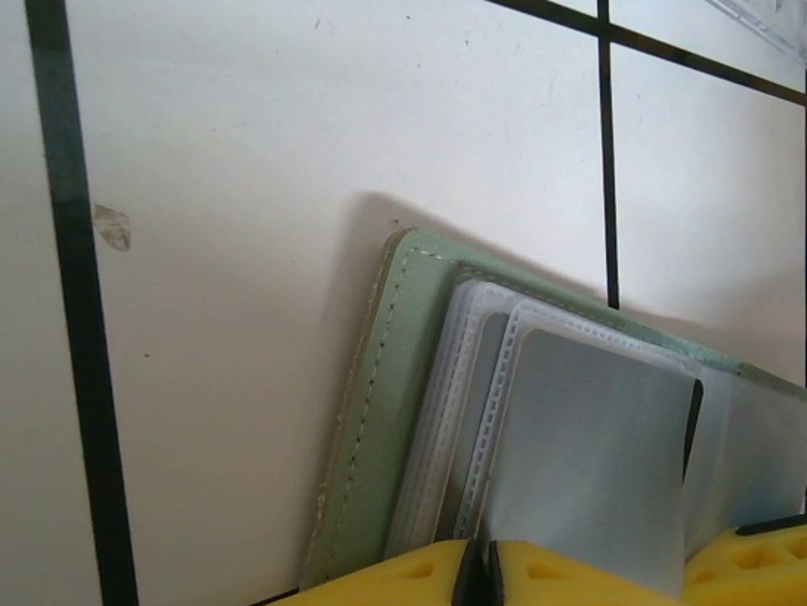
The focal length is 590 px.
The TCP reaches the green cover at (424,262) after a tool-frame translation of 0.9 centimetres left, 4.4 centimetres up and 2.0 centimetres forward.
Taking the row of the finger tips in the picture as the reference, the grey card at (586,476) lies above it.
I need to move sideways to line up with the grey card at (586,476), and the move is 2.0 centimetres right.
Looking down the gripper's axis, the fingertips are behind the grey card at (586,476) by 1.8 centimetres.
